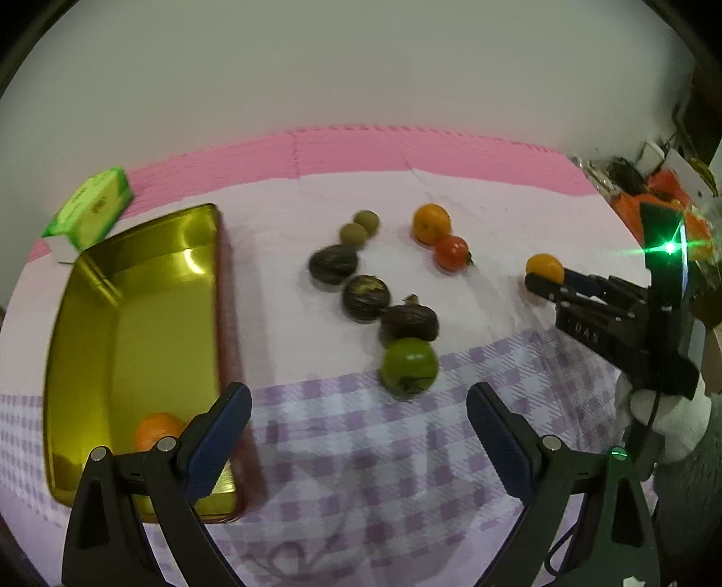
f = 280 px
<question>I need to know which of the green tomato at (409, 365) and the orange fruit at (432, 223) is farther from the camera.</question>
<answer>the orange fruit</answer>
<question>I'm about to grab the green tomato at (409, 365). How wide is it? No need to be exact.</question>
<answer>4 cm</answer>
